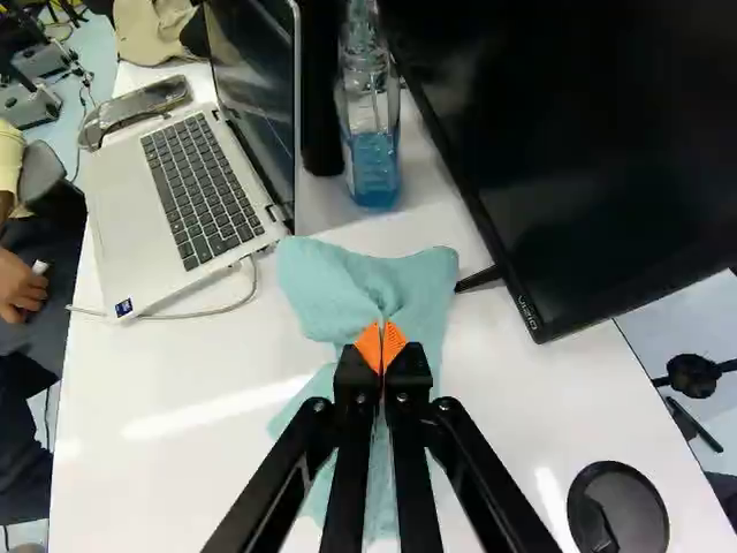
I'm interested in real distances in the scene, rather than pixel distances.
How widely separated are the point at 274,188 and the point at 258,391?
24.1 centimetres

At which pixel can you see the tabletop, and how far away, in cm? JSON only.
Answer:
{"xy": [173, 484], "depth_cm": 24.6}

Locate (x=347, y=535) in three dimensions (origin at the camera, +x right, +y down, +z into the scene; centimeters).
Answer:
(-0.9, 7.2, 7.8)

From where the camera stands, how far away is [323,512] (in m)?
0.233

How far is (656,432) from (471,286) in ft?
0.722

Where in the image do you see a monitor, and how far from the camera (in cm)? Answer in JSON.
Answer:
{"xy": [576, 150], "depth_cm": 15.8}

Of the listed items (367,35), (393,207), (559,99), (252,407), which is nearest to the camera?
(559,99)

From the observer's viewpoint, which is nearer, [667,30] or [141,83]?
[667,30]

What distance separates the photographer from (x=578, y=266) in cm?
18.0

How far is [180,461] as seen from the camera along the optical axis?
0.831 feet

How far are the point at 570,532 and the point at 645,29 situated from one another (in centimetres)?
34.0

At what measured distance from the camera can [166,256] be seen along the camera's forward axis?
1.102 feet

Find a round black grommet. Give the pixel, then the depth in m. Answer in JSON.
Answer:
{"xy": [618, 507], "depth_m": 0.228}

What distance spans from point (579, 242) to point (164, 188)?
1.606 feet

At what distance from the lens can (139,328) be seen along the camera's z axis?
0.308 m

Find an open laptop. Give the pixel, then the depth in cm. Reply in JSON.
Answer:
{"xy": [198, 190], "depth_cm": 37.5}

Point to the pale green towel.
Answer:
(369, 282)

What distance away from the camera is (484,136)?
0.814ft

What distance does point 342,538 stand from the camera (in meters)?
0.077

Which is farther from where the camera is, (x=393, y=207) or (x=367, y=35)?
(x=393, y=207)

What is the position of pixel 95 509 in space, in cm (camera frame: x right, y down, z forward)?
(-25.9, 20.3, 23.6)

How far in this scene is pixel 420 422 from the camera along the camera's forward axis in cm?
11.6
